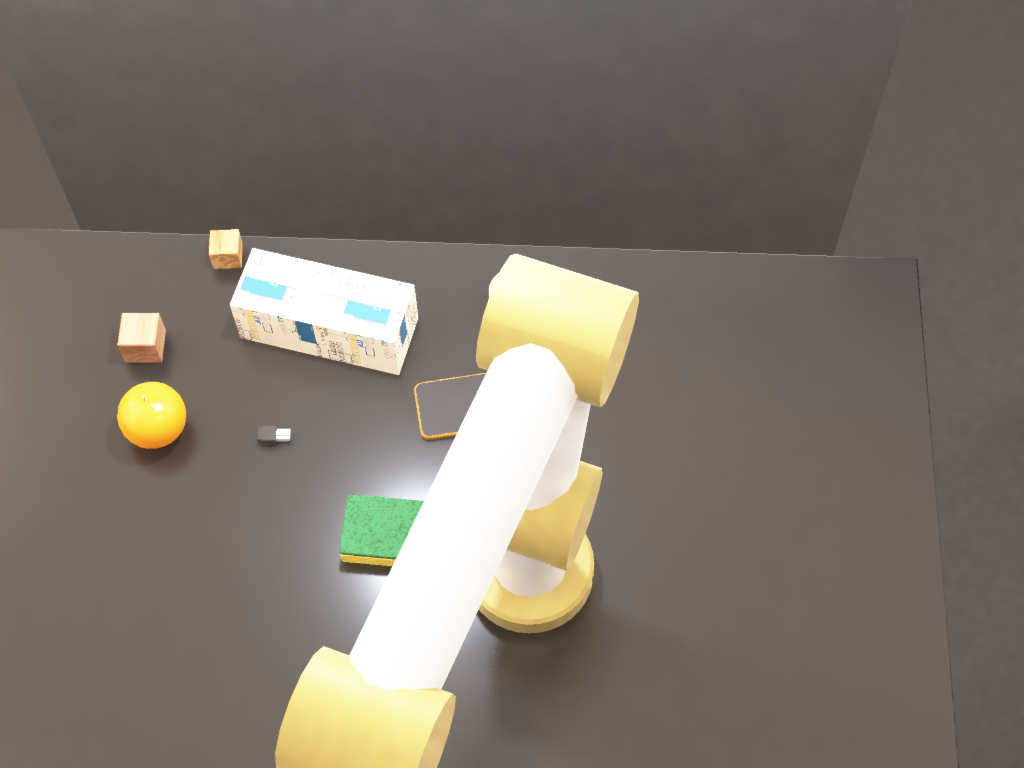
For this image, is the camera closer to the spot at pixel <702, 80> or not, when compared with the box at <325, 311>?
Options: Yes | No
No
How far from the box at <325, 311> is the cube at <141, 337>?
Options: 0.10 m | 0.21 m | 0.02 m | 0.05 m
0.21 m
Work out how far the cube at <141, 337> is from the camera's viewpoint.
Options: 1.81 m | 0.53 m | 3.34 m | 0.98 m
1.81 m
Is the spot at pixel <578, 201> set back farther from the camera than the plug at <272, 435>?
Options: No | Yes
Yes
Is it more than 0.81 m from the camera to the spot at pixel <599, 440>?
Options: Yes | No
Yes
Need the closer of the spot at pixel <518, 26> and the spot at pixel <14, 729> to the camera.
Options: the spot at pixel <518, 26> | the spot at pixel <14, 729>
the spot at pixel <14, 729>
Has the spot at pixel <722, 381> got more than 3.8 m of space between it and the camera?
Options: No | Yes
No
